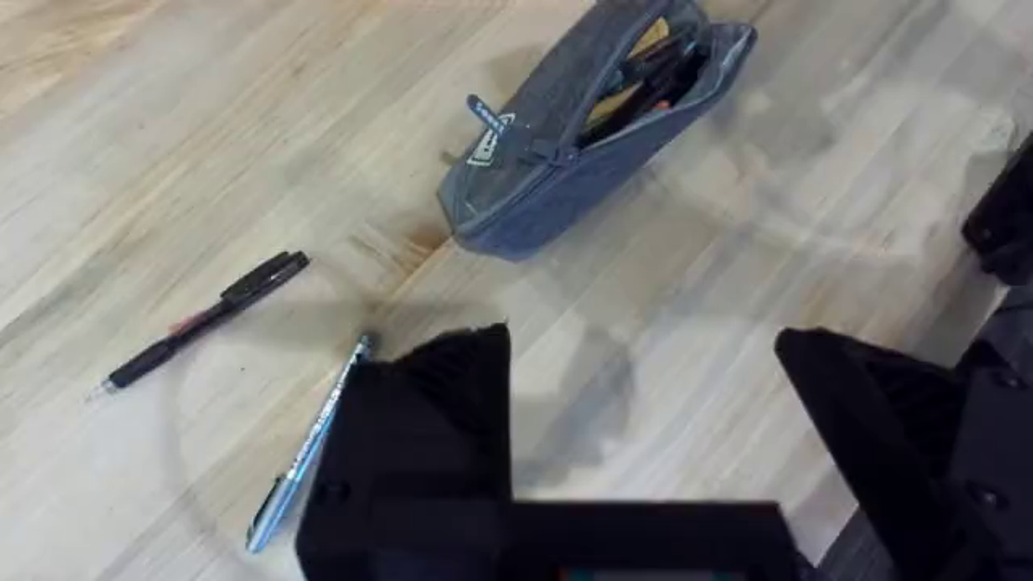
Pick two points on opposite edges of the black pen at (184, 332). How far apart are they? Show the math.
True size ≈ 13.6 cm
Opposite edges: (102, 387), (302, 253)
Size in the image = √((302 - 102)² + (387 - 253)²) = 241 px
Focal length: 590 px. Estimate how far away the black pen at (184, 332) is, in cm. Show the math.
Depth = focal length · true size / size in the image = 590 · 13.6 / 241 = 33.3 cm
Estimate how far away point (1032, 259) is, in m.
0.48
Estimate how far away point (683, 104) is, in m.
0.34
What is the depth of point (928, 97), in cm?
50.0
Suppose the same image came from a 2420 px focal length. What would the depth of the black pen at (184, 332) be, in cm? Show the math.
Depth = focal length · true size / size in the image = 2420 · 13.6 / 241 = 136.6 cm
